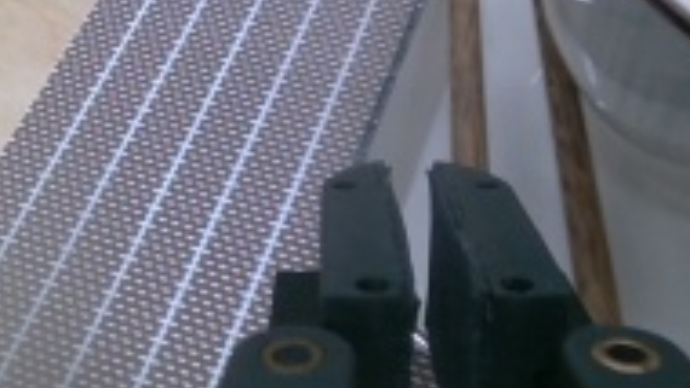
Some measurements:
**Question:** How far into the scene is the spot at pixel (430,88), counting from the camera (millimeters)? Tell me briefly.
**Answer:** Looks like 166 mm.

**Question:** Camera-to-spot at pixel (608,96) range (millimeters)? Tell me briefly.
**Answer:** Maybe 112 mm.

**Question:** The spot at pixel (343,19) closer than 120 mm to the lens?
**Answer:** nope

**Question:** depth from camera for the spot at pixel (470,288)
In millimeters, please. Tell me briefly.
**Answer:** Maybe 79 mm.

